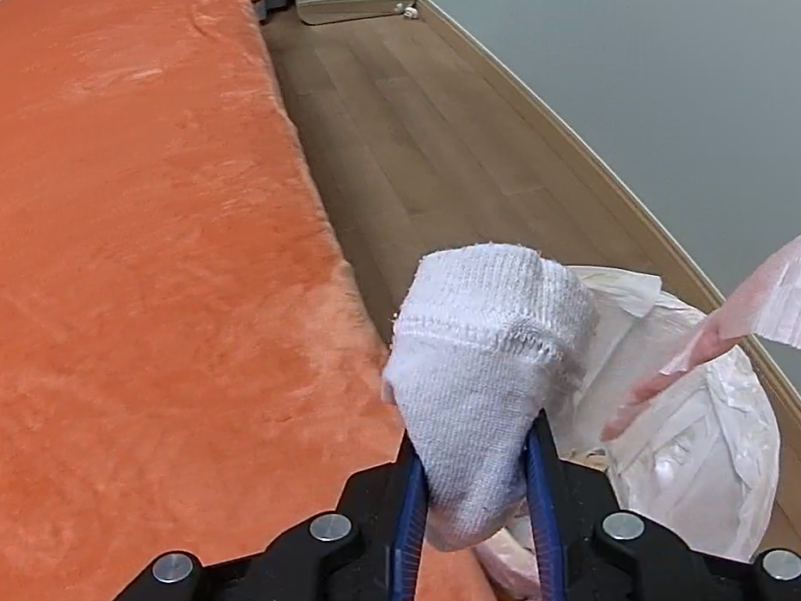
(1) Hey, how wide's the sock? Give it in centimetres. Reply in plain English.
Solution: It measures about 3.2 cm.
(2) Check the length of the sock. Give it in centimetres. Reply in plain English.
Solution: Looks like 5.7 cm.
(3) How far away from the viewer does the sock sit? Give it in centimetres. Reply in plain English.
Solution: That's 10.2 cm.
